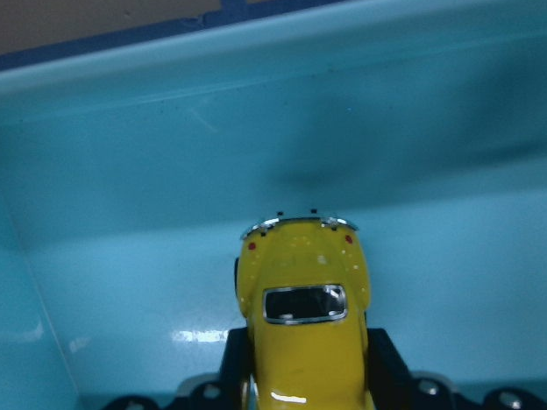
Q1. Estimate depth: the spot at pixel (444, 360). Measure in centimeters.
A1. ~20.0 cm

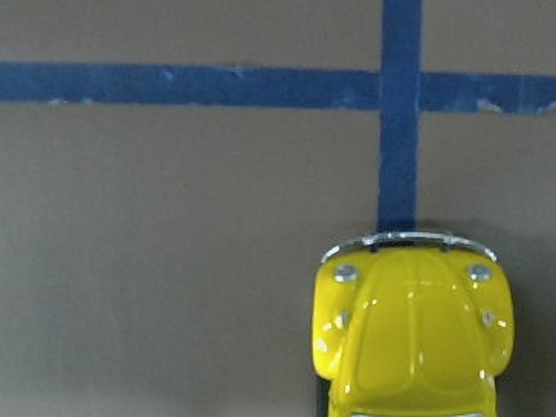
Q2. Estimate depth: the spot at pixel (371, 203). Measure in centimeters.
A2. ~18.1 cm

